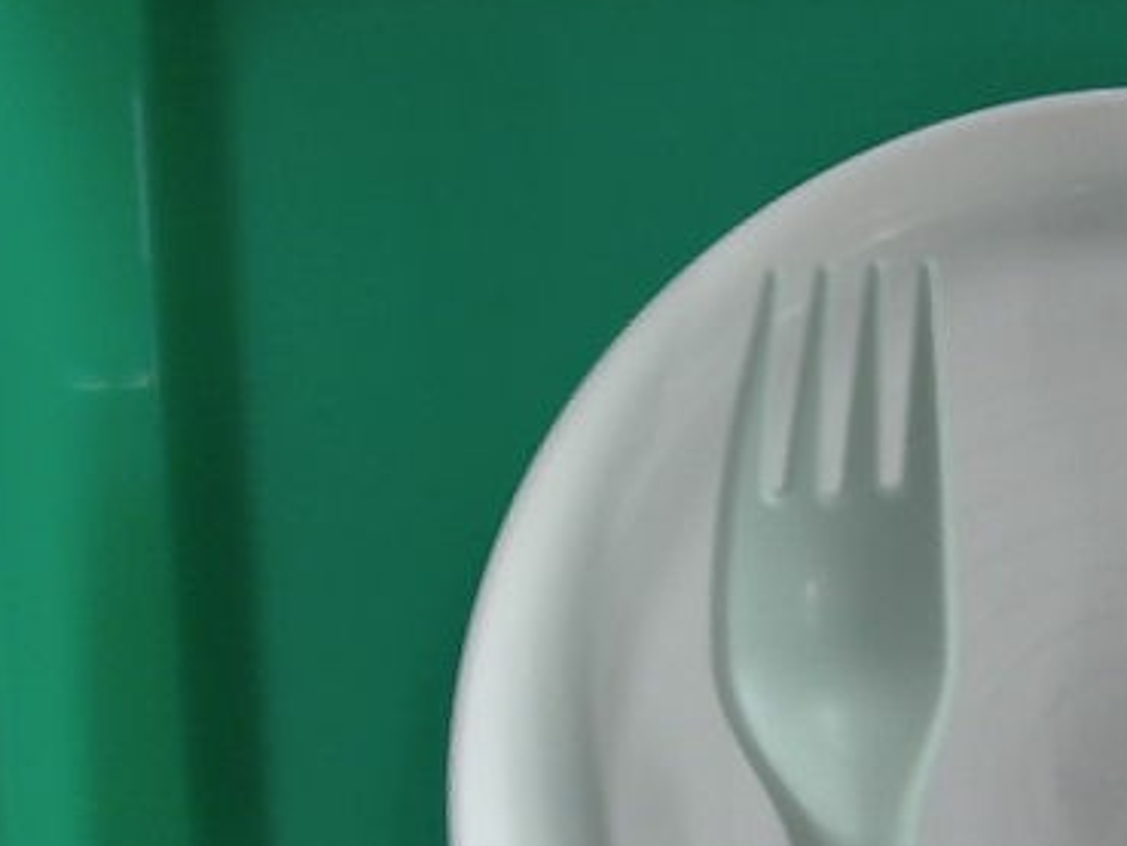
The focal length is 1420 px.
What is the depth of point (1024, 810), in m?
0.199
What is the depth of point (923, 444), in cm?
18.0
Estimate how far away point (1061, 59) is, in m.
0.203
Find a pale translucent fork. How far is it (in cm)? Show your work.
Position in the image: (835, 615)
Edge pixels: (728, 711), (942, 711)
Size in pixels = 942 − 728 = 214 px
True size ≈ 2.4 cm
Depth = focal length × true size / size in pixels = 1420 × 2.4 / 214 = 15.9 cm
